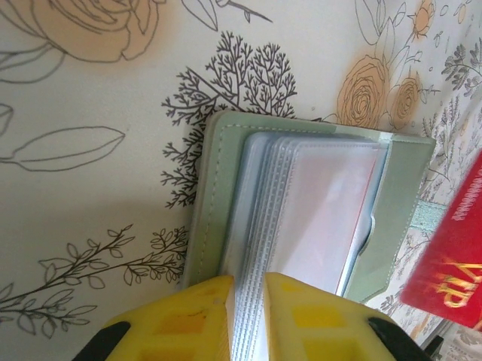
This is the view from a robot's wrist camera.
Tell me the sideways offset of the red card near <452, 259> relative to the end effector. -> Right: 9.1 cm
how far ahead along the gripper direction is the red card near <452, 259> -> Approx. 3.2 cm
